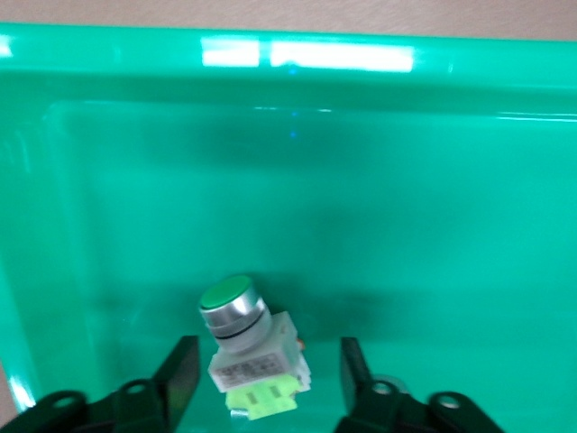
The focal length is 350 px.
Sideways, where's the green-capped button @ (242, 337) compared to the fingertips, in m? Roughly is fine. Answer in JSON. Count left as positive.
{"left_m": 0.01}
